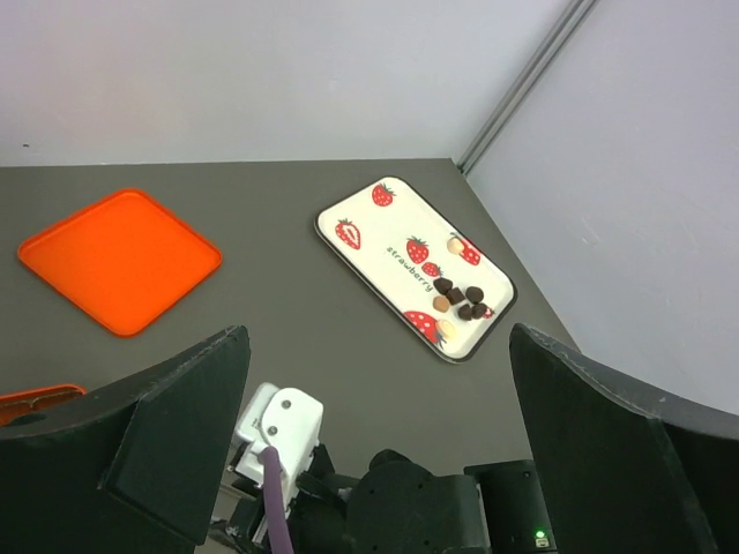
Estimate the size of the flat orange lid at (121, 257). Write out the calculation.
Real size: about 18.9 cm
Edge pixels: (69, 217), (177, 301)
Size in pixels = sqrt((177 - 69)^2 + (301 - 217)^2) = 137 px
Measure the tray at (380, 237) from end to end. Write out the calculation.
Real size: about 35.1 cm
Edge pixels: (352, 195), (487, 331)
Size in pixels = sqrt((487 - 352)^2 + (331 - 195)^2) = 192 px
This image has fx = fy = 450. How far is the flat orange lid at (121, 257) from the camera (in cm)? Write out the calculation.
Depth = focal length * real size / size in pixels = 450 * 18.9 / 137 = 62.1 cm
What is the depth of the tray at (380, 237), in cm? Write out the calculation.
Depth = focal length * real size / size in pixels = 450 * 35.1 / 192 = 82.3 cm
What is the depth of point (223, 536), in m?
0.350
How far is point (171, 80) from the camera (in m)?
0.617
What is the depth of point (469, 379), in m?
0.722
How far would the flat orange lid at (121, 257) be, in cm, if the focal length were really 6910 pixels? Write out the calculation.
Depth = focal length * real size / size in pixels = 6910 * 18.9 / 137 = 953.3 cm
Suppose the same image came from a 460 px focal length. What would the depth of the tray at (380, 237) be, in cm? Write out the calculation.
Depth = focal length * real size / size in pixels = 460 * 35.1 / 192 = 84.1 cm
